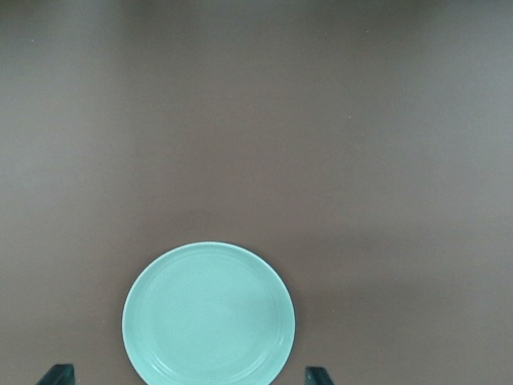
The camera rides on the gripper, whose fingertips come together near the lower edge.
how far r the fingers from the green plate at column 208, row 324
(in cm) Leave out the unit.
31.2

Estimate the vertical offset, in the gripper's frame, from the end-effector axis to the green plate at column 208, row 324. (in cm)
8.6 down

